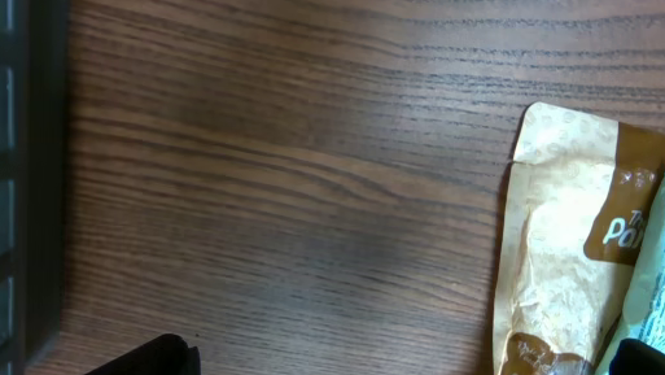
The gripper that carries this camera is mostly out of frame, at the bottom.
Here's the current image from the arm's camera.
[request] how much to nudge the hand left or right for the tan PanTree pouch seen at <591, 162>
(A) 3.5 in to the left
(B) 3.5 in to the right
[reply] B
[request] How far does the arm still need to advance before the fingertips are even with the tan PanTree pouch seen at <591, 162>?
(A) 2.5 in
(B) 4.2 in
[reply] B
